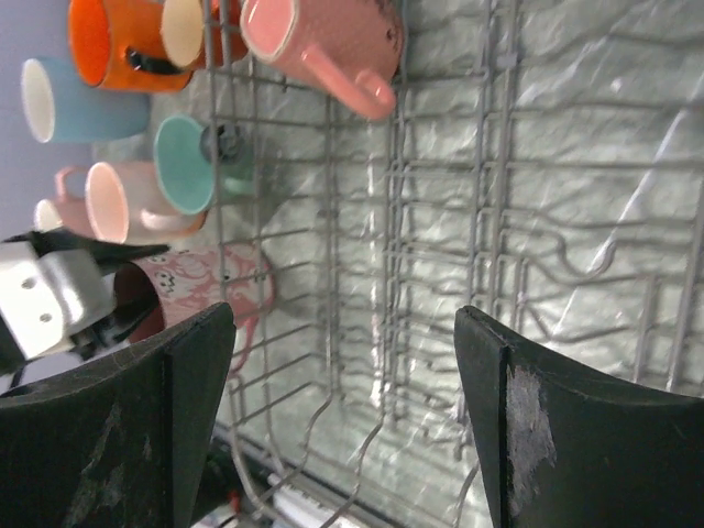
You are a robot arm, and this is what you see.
Relative to the light blue cup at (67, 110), does the gripper go away from or toward it when sliding slightly left in the camera's view?

Toward.

If the light blue cup rolls and bumps the pink mug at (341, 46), does the pink mug get pushed left or right as the camera sees it?

Right.

If someone wrongly assumed the pink mug and the light blue cup were equally far from the camera, would they underestimate or overestimate how big the pink mug is compared with the light blue cup?

Overestimate.

With only the camera's flash as light, would the light blue cup receive less flash light than the pink mug?

Yes.

